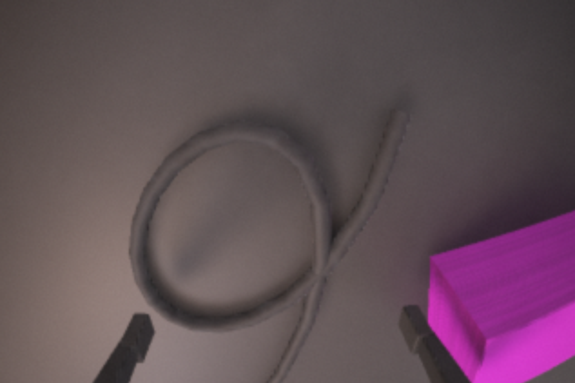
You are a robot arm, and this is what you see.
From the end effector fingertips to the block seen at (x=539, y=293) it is 9.8 centimetres.
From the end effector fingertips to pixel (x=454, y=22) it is 12.6 centimetres.
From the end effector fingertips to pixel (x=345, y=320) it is 3.8 centimetres.
